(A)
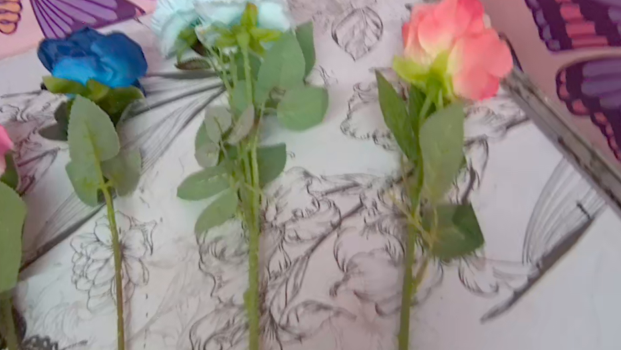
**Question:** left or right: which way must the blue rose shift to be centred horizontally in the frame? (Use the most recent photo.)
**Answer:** right

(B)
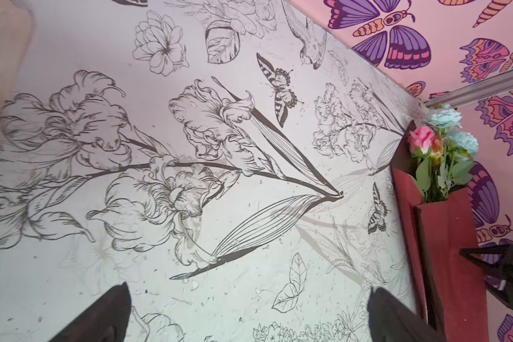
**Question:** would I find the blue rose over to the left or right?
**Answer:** right

